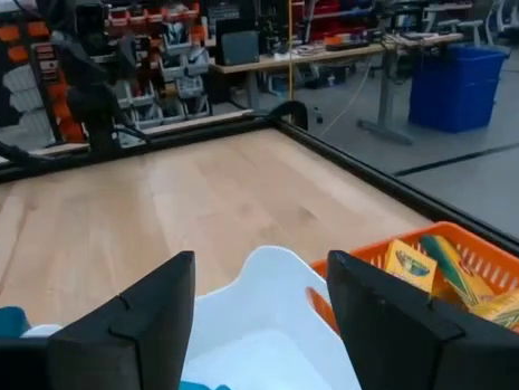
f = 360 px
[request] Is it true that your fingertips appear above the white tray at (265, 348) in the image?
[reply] Yes.
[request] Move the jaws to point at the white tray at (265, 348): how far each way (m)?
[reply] Right by 0.020m, down by 0.153m.
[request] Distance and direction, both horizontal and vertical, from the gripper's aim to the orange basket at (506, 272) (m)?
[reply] Right by 0.204m, down by 0.090m.
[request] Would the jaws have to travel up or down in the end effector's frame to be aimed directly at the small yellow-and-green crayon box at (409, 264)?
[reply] Down.
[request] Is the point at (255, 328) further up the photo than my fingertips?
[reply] No.
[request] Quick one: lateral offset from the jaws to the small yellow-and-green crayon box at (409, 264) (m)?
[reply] Right by 0.128m.
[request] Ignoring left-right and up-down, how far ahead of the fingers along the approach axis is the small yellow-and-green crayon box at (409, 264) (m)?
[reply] Roughly 0.143m.
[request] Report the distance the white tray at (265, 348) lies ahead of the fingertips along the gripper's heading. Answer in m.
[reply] Roughly 0.133m.
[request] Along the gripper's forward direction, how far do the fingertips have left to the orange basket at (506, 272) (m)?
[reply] Roughly 0.142m.
